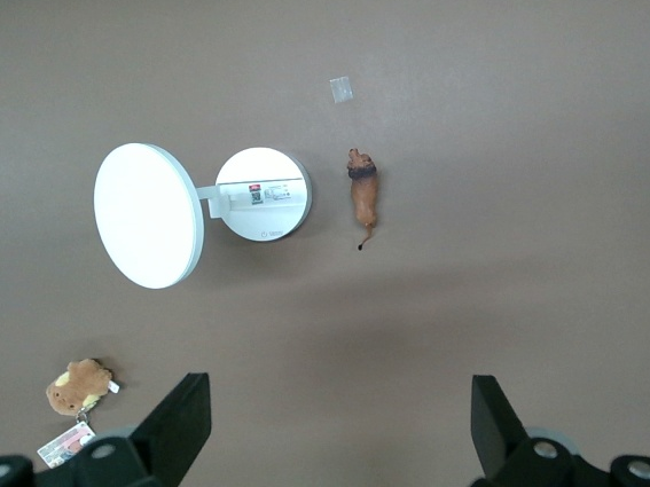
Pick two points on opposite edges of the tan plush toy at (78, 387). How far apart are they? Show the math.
Physical size: about 5.9 cm
Edge pixels: (63, 373), (95, 402)
Size in the image = sqrt((95 - 63)^2 + (402 - 373)^2) = 43 px
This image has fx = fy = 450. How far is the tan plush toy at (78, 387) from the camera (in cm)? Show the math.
Depth = focal length * physical size / size in the image = 450 * 5.9 / 43 = 61.7 cm
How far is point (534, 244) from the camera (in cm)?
57.2
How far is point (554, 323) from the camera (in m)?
0.58
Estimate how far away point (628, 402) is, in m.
0.59
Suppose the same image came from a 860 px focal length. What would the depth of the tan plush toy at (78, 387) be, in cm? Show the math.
Depth = focal length * physical size / size in the image = 860 * 5.9 / 43 = 118.0 cm
